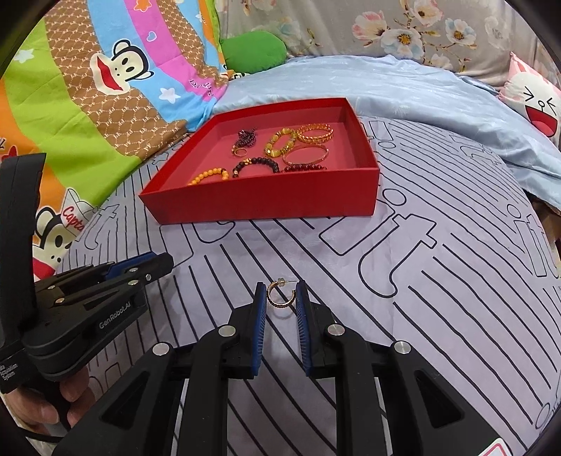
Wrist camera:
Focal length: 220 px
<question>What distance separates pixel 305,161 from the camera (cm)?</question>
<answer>26.0</answer>
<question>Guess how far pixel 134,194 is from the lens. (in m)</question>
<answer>0.306</answer>
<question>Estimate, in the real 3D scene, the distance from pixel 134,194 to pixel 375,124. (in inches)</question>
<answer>16.8</answer>
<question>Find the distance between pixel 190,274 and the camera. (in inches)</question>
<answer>7.1</answer>
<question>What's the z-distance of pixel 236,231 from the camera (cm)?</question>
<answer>20.2</answer>
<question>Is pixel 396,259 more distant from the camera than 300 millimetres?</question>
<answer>no</answer>
